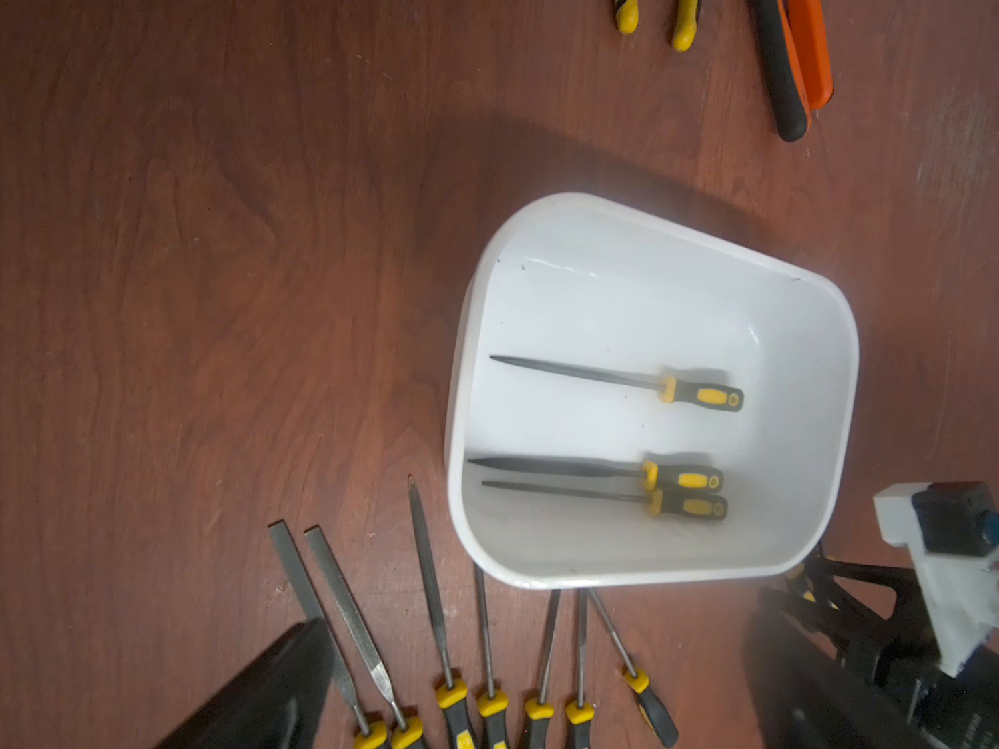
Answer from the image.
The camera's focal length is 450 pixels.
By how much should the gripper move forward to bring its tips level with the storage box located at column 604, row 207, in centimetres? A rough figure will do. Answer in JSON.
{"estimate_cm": 15}
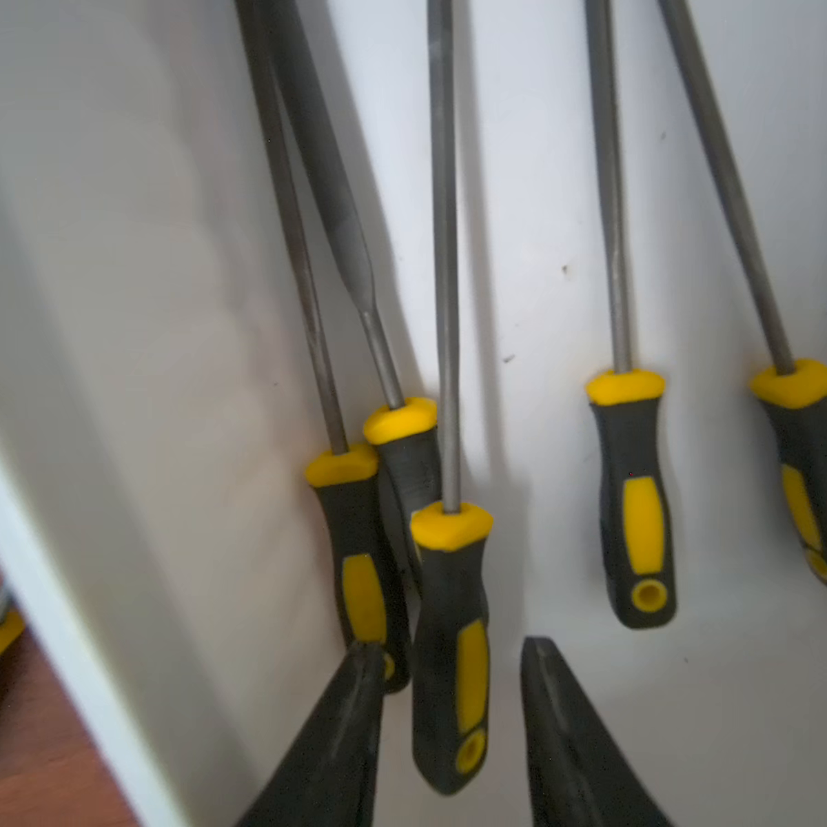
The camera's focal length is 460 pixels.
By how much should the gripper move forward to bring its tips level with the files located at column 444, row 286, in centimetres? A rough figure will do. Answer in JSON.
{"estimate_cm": 4}
